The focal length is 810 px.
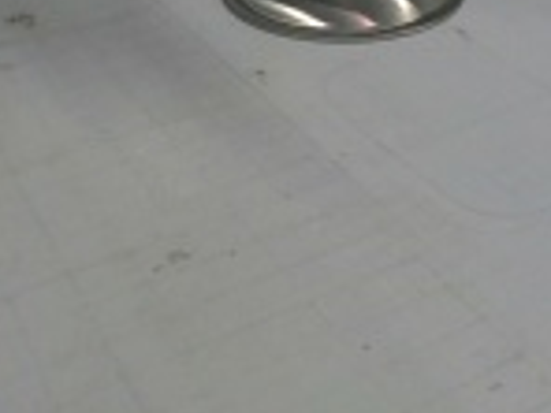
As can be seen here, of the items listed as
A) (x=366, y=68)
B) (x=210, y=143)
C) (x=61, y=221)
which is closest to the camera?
(x=61, y=221)

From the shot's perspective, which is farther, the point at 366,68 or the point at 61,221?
the point at 366,68

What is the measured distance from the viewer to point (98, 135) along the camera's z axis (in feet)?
1.257

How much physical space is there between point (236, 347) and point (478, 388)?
0.267 ft

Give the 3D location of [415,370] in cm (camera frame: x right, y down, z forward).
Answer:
(4.6, 5.4, 26.4)

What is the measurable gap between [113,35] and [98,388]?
258 millimetres

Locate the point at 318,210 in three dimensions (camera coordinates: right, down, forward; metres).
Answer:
(0.018, 0.002, 0.333)

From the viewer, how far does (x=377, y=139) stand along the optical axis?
14.71 inches

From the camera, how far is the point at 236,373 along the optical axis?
266mm

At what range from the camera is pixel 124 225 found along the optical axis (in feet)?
1.080

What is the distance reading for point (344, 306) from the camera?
0.288m

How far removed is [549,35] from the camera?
0.452m

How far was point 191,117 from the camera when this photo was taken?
39.3 cm

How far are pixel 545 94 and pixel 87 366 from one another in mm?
260

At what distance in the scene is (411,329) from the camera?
0.914 feet

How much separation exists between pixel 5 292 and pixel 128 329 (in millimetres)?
53

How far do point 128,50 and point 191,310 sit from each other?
208mm

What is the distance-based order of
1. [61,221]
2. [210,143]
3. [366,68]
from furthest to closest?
[366,68] > [210,143] > [61,221]

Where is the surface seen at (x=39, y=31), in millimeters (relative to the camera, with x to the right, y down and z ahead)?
(-135, -99, 472)

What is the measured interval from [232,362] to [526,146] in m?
0.179

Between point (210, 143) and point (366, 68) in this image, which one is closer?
point (210, 143)

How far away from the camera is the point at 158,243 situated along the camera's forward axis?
320 mm

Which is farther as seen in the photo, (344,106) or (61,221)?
(344,106)
